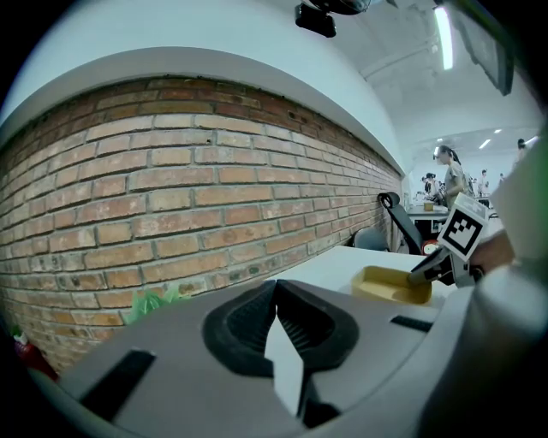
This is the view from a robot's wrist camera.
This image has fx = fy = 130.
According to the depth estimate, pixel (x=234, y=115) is 35 cm from the camera.
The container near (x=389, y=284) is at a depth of 23 cm.
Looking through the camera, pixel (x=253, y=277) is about 38 cm away.
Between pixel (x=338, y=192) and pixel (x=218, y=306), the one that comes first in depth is pixel (x=218, y=306).
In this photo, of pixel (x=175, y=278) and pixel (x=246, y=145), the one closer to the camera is pixel (x=175, y=278).
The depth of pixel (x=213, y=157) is 32 cm.
